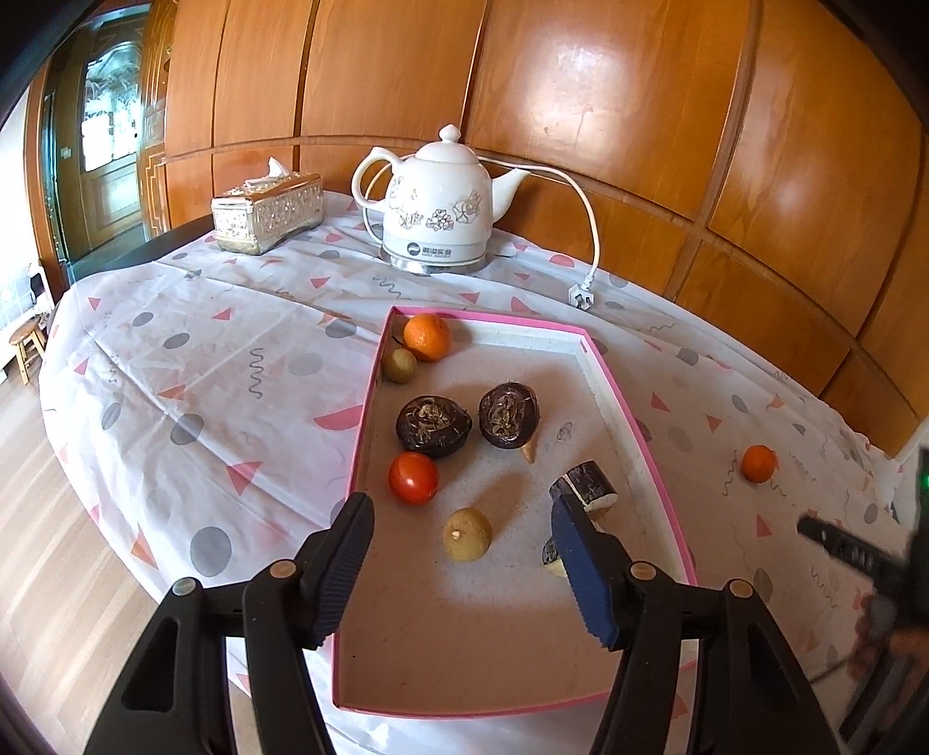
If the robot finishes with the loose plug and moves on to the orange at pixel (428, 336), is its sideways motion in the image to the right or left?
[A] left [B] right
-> A
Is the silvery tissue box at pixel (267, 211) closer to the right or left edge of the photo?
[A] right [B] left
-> B
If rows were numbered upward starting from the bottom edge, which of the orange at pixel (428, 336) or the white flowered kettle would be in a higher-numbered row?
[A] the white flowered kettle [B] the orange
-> A
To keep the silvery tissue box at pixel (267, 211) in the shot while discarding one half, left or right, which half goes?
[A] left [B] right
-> B
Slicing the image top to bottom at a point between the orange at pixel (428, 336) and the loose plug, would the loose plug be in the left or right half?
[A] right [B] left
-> A
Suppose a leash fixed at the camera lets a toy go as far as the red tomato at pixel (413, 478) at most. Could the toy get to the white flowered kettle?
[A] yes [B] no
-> B
